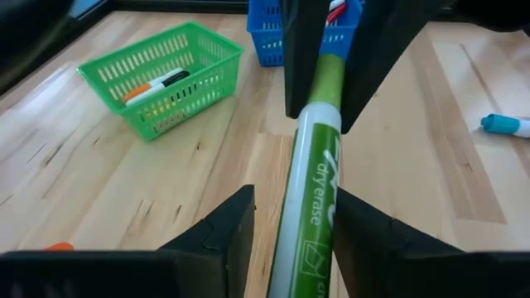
From the viewpoint of someone looking back toward the camera, is the light blue marker seen at (498, 123) left of the green-capped dry-erase marker seen at (299, 281)?
A: no
B: yes
B
Reading the image from left to right, which do you come to first, the light blue marker seen at (498, 123) or the green-capped dry-erase marker seen at (299, 281)?
A: the light blue marker
B: the green-capped dry-erase marker
B
When handing tools across in bottom-to-top image order, which of the light blue marker seen at (498, 123) or the green-capped dry-erase marker seen at (299, 281) passes over first?
A: the light blue marker
B: the green-capped dry-erase marker
B
With view-space z negative in front of the camera, would the light blue marker seen at (498, 123) or the green-capped dry-erase marker seen at (299, 281) have a z of smaller magnitude? Pick the green-capped dry-erase marker seen at (299, 281) or the light blue marker seen at (498, 123).
A: the green-capped dry-erase marker
B: the light blue marker
A
If each object's y is its pixel distance from the top edge of the image, which is nearer zero, the light blue marker seen at (498, 123) or the green-capped dry-erase marker seen at (299, 281)?
A: the green-capped dry-erase marker
B: the light blue marker
B
